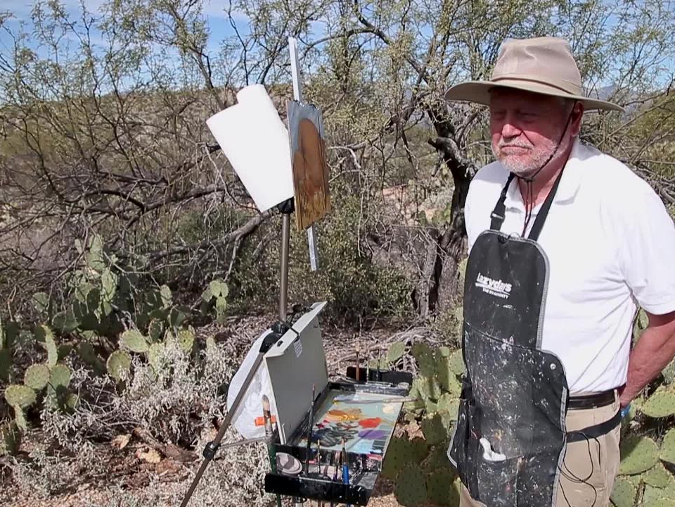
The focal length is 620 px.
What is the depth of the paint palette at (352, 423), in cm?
188.4
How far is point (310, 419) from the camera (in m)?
1.67
